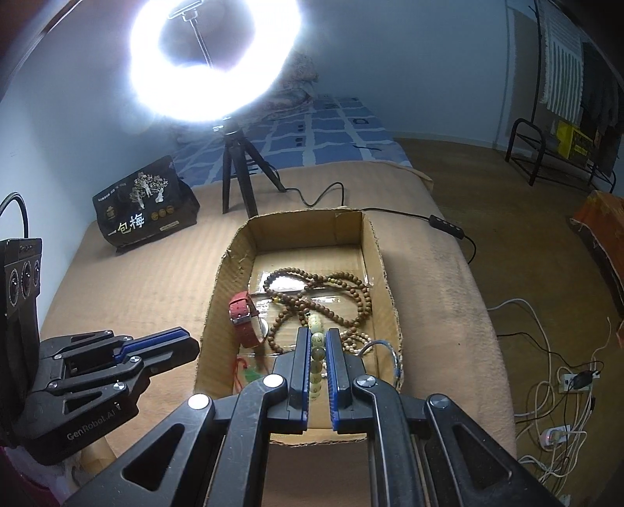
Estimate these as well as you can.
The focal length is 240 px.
What distance separates the spot at pixel (157, 400) from the camera (millimetres)? Number only.

225

Of the two, the spot at pixel (159, 264) and the spot at pixel (382, 155), which is closest to the camera?

spot at pixel (159, 264)

Distance of the spot at pixel (393, 433) from the lens (millimetres)? Number only.

55

What's the 3D distance the spot at pixel (382, 155) to the spot at pixel (157, 400) (millimetres)? Number only.

698

depth from camera for the spot at pixel (393, 467)
Report lengths in millimetres. Number only.

42

What's the difference between how far the spot at pixel (311, 132) is and how far the spot at pixel (377, 183) is from the camera (millimetres)? Number only.

294

